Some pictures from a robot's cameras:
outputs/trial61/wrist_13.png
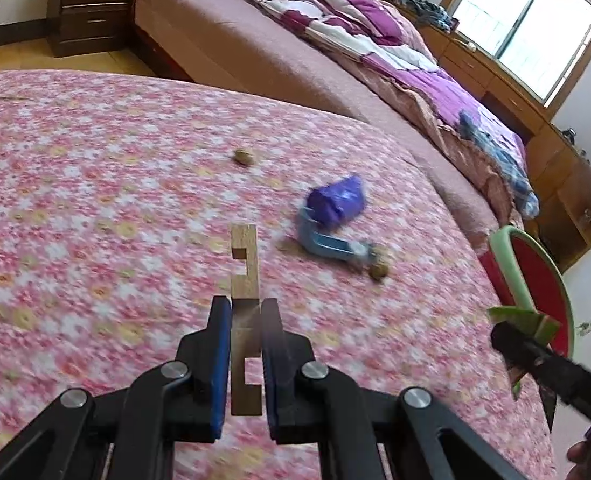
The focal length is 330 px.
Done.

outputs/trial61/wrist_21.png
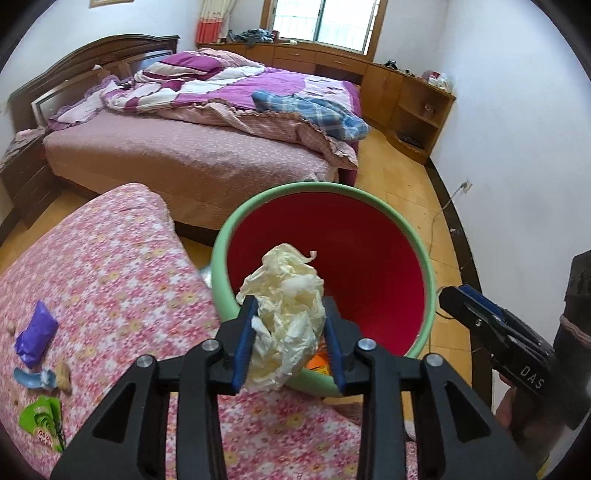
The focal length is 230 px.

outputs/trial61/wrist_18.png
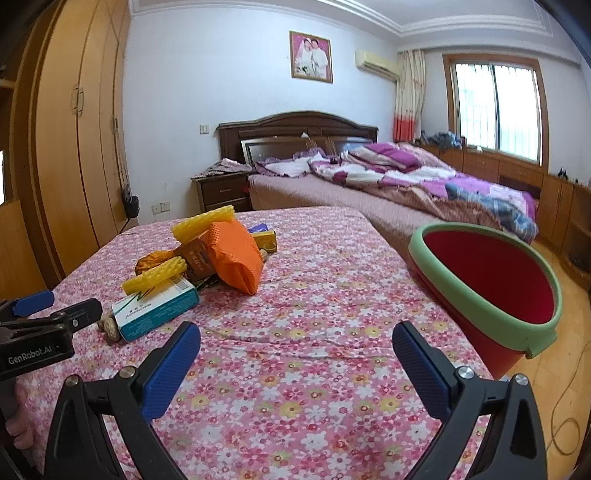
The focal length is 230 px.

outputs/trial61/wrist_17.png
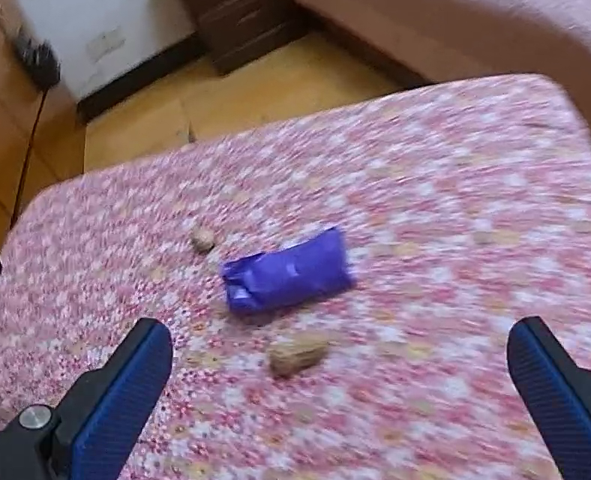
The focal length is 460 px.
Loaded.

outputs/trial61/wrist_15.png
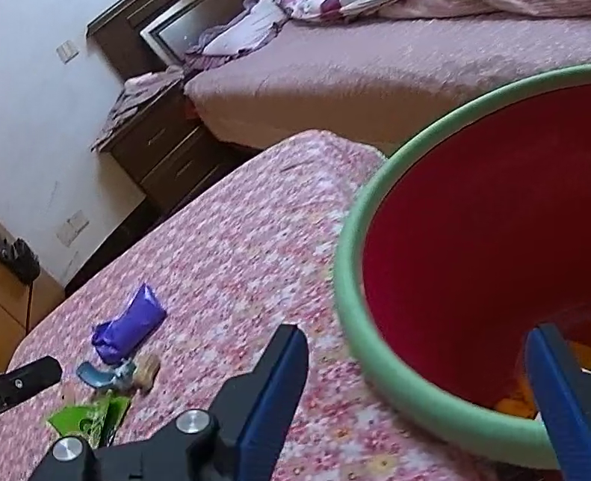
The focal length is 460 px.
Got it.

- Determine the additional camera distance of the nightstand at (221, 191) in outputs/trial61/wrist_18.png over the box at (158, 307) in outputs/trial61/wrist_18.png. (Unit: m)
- 1.673 m
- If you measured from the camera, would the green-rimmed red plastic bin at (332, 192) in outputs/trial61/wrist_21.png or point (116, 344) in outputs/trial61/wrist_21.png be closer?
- point (116, 344) in outputs/trial61/wrist_21.png
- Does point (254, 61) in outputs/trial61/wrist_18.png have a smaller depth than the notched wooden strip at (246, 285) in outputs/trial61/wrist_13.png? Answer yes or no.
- no
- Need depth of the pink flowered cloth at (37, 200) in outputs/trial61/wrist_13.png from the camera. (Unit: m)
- 0.167 m
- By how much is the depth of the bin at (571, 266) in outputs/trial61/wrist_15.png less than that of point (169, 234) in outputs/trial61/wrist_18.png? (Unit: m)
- 0.087 m
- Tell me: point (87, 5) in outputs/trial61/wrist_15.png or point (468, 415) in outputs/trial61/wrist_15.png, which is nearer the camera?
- point (468, 415) in outputs/trial61/wrist_15.png
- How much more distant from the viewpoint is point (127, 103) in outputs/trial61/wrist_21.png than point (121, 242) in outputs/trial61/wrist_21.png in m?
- 0.584 m
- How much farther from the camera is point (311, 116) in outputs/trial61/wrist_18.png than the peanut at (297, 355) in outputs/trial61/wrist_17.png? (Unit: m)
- 2.118 m
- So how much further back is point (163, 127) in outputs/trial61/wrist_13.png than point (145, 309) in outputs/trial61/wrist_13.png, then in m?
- 0.098 m
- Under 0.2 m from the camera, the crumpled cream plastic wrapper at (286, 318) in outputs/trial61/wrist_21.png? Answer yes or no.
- yes
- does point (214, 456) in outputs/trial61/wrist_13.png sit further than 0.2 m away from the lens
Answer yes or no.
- no
